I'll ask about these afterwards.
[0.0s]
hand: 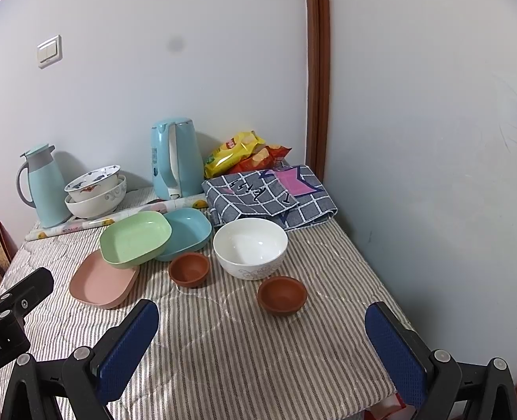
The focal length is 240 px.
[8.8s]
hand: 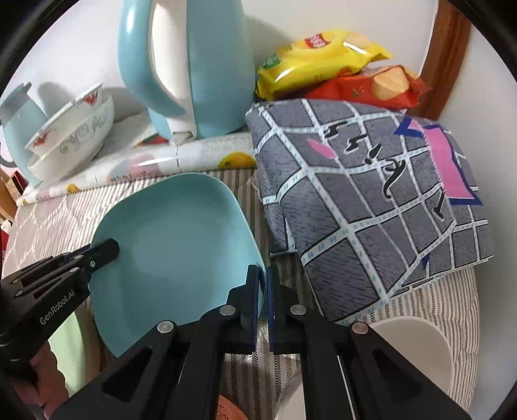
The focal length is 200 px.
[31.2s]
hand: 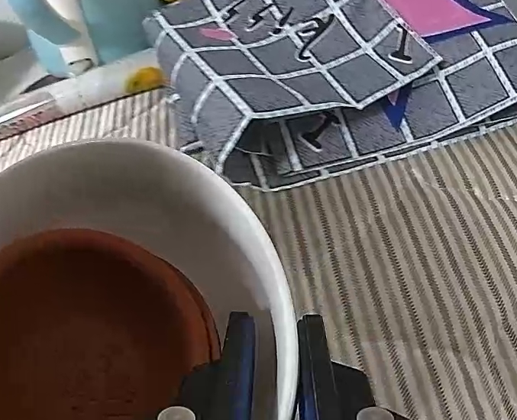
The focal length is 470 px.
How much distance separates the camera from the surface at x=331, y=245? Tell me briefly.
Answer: Around 0.267 m.
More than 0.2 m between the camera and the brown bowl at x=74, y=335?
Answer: No.
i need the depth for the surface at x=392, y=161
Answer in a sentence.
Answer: It's about 0.298 m away.
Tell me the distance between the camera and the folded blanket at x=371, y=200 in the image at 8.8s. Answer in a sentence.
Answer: The camera is 0.130 m from the folded blanket at x=371, y=200 in the image at 8.8s.
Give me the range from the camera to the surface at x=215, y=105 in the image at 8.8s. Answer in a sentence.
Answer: It's about 0.181 m away.
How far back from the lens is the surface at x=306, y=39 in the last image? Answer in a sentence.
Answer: It's roughly 0.323 m from the lens.
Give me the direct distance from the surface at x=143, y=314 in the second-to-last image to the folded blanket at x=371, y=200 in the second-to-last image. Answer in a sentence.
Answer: I'd say 0.201 m.
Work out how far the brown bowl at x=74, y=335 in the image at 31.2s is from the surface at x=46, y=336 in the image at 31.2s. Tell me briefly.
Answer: Roughly 0.008 m.
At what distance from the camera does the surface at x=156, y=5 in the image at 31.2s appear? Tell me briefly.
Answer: Estimated at 0.412 m.
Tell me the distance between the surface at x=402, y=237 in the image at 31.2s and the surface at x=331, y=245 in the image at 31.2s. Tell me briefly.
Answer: Approximately 0.042 m.
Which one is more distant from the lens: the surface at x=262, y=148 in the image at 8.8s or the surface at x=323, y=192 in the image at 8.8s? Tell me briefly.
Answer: Probably the surface at x=262, y=148 in the image at 8.8s.
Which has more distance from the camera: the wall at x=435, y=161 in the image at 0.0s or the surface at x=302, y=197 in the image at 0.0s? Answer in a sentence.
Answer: The surface at x=302, y=197 in the image at 0.0s is the farther one.
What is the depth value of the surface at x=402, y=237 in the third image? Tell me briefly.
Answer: Depth: 0.260 m.
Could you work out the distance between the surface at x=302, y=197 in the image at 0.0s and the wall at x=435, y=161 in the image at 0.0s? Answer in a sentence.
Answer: I'd say 0.303 m.
